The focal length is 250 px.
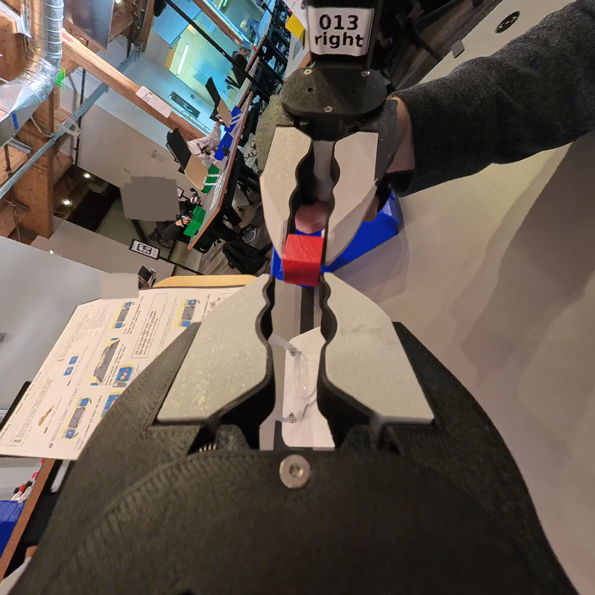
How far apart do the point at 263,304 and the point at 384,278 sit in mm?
398

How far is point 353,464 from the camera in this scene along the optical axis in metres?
0.050

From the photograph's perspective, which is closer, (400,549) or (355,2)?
(400,549)

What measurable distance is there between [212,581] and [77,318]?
66.8 cm

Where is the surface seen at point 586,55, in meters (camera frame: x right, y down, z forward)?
(0.245, -0.205, 0.211)

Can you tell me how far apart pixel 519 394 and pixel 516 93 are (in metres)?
0.292

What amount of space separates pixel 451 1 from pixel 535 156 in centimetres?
248.7

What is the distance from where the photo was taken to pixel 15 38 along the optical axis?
9.984ft

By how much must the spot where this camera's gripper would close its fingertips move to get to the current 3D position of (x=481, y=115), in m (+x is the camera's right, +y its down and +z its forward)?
(0.166, -0.154, 0.083)

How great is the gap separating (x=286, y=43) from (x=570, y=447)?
22.940ft

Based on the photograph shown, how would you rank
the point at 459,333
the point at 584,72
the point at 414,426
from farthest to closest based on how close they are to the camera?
the point at 459,333
the point at 584,72
the point at 414,426

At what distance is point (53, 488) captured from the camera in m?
1.080

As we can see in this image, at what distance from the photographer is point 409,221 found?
461 mm

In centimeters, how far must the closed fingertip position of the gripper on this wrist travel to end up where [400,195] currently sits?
20.7

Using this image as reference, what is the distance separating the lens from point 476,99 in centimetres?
22.2

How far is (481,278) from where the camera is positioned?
13.11 inches

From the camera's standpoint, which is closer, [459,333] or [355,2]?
[355,2]

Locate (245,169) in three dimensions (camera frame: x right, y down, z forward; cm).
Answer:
(-68.9, -169.4, 329.2)

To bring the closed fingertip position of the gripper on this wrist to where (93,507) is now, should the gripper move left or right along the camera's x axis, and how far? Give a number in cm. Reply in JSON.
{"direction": "left", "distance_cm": 3.9}

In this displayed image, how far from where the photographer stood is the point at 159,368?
7.5 centimetres

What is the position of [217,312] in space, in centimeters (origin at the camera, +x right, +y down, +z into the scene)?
(-3.1, 0.6, 9.8)

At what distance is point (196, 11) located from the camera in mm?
4947

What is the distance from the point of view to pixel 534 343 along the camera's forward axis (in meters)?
0.270

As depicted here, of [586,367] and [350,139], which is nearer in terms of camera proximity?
[350,139]

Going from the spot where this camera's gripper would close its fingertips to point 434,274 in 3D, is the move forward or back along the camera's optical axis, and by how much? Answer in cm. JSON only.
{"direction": "forward", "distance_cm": 24.4}

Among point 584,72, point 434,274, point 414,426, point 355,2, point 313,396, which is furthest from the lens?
point 313,396

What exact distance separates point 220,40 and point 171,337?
692.0 cm
